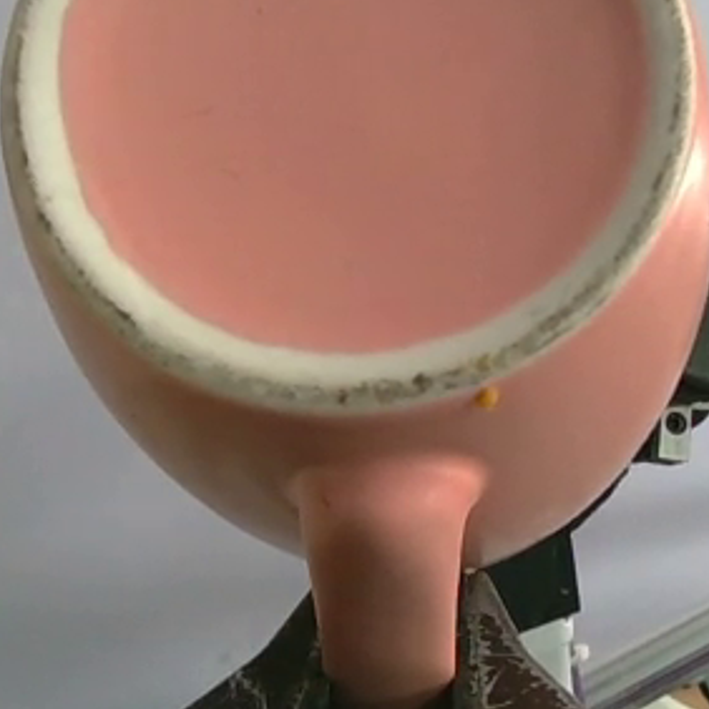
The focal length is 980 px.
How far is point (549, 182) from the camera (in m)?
0.079
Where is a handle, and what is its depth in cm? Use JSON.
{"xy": [380, 524], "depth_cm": 8.3}
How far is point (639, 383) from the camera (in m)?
0.090
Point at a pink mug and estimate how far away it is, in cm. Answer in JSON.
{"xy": [363, 142], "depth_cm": 7.9}
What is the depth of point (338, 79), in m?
0.080
